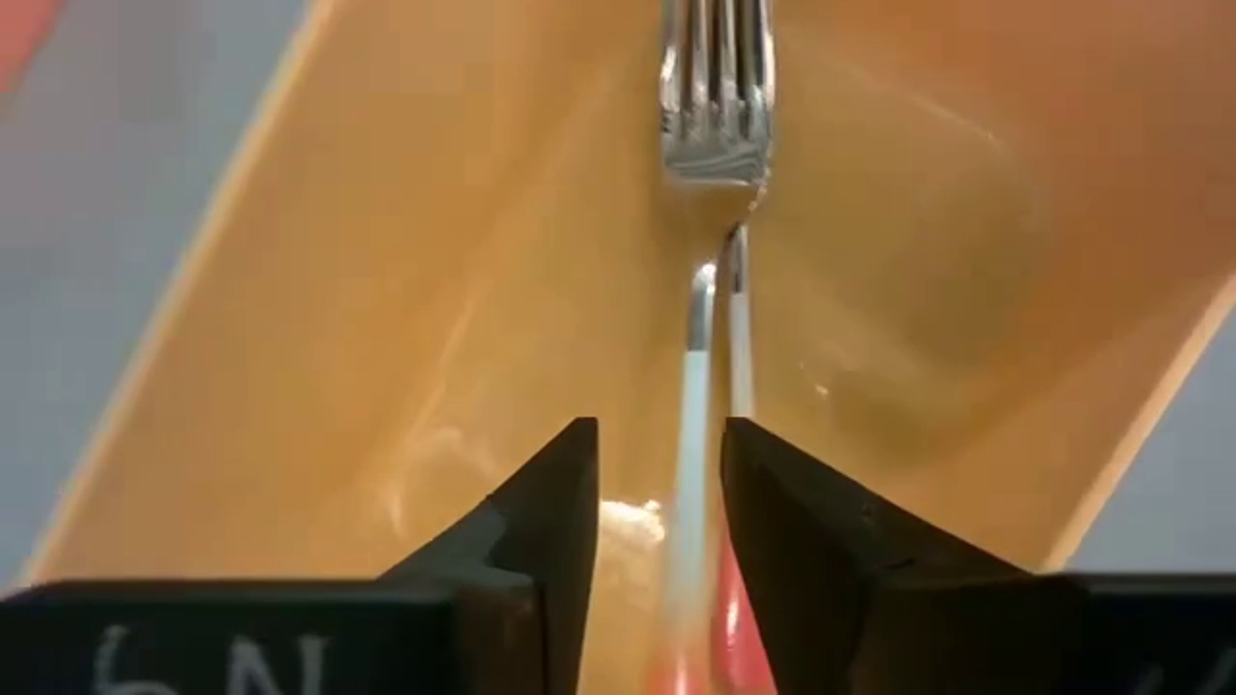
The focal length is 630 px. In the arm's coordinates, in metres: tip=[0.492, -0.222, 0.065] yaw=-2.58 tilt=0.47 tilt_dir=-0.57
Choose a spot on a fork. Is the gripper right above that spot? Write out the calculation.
Fork: pixel (719, 68)
Spot straight below the gripper: (697, 431)
Offset right in the picture ≈ 0.007 m
Offset up in the picture ≈ 0.082 m
Picture right, in the arm's axes = (cos(yaw), sin(yaw)) = (cos(-2.58), sin(-2.58)) = (-0.846, -0.533)
Picture up, in the arm's axes = (-sin(yaw), cos(yaw)) = (0.533, -0.846)
Move = offset right · picture right + offset up · picture up = 0.007 · (-0.846, -0.533) + 0.082 · (0.533, -0.846) = (0.038, -0.073) m
Target = tip + move = (0.492, -0.222) + (0.038, -0.073) = (0.530, -0.295) m
Distance to move = √(0.038² + (-0.073)²) = 0.082 m
Lined up (within 0.02 m)? 0.082 ≥ 0.02, so no
